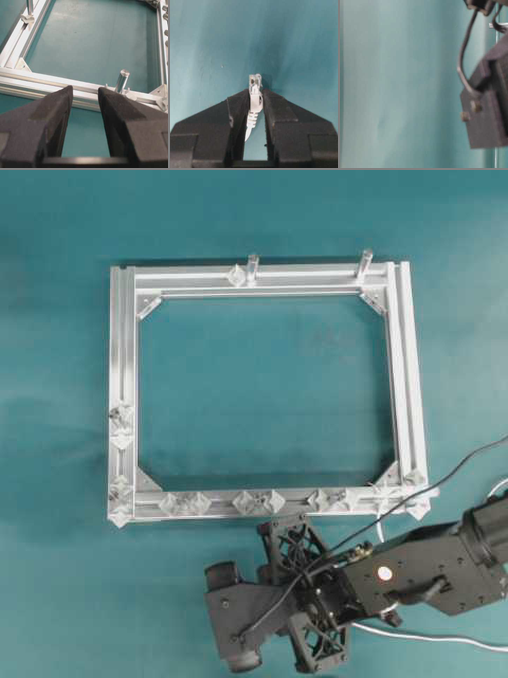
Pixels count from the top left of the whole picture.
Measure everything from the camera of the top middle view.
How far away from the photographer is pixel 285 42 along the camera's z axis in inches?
6.60

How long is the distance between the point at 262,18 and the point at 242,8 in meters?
0.02

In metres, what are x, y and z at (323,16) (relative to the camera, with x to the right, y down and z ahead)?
(0.050, -0.049, 0.164)

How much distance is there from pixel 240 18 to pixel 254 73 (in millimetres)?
40

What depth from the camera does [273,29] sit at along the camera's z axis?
6.56 inches

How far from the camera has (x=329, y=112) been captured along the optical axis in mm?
174

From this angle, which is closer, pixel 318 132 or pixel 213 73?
pixel 318 132

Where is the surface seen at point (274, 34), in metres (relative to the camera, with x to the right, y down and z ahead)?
(0.015, -0.036, 0.167)

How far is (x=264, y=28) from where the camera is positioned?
166 millimetres

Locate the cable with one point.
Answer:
(254, 105)

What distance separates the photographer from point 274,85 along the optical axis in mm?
172

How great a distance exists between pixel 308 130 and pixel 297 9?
0.11m

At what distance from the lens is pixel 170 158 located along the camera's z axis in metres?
0.07

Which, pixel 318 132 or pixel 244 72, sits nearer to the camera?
pixel 318 132

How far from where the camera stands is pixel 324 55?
0.17 m

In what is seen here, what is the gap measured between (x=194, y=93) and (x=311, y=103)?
8.8 cm

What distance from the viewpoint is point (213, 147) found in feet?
0.24
